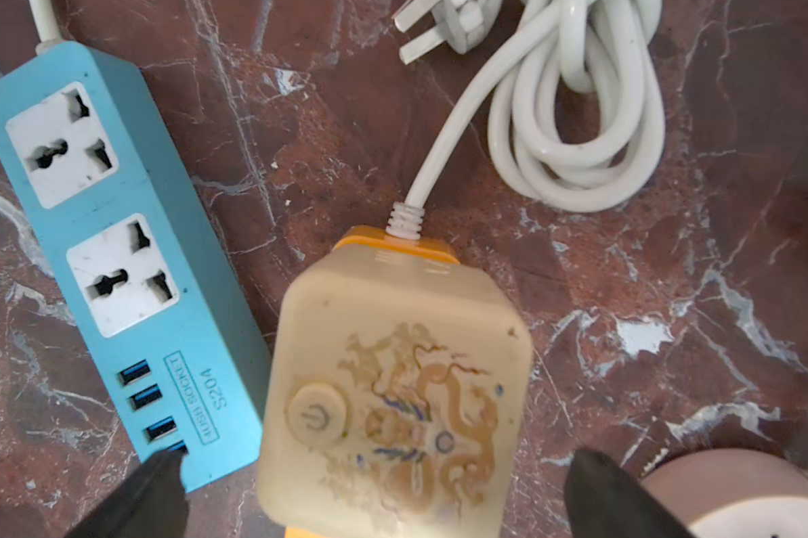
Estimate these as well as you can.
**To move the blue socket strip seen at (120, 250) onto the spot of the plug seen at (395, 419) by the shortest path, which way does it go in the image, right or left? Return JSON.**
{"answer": "right"}

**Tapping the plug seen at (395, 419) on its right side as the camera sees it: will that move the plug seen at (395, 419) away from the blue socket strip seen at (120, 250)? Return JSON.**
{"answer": "no"}

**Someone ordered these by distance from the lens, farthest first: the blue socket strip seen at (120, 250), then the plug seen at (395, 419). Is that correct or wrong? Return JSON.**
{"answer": "correct"}

